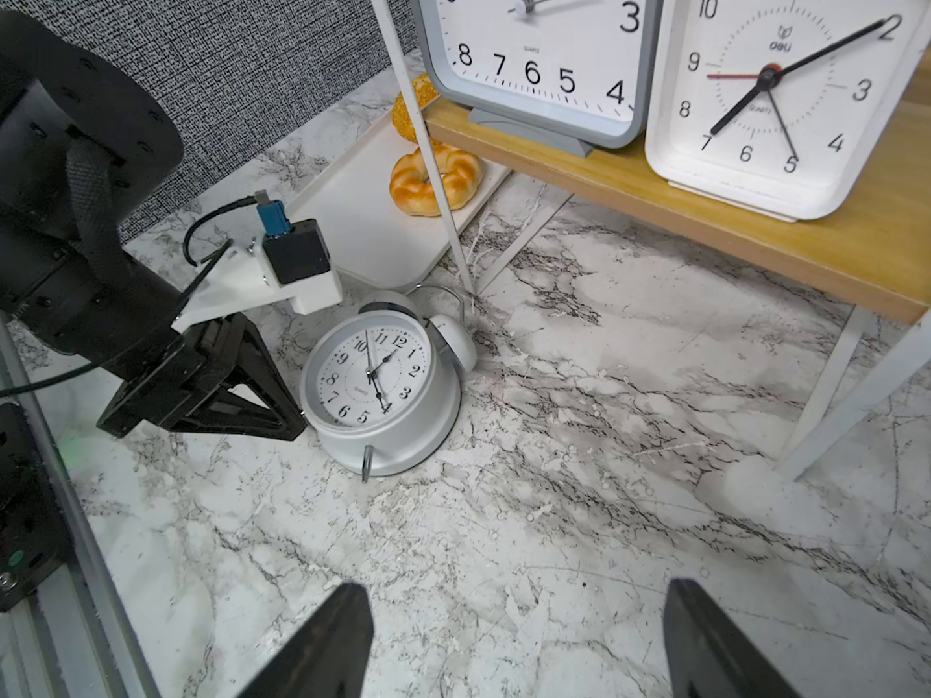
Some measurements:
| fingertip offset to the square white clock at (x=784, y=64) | Right 9.9 centimetres, up 10.8 centimetres, forward 13.0 centimetres. |
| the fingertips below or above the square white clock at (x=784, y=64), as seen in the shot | Below. |
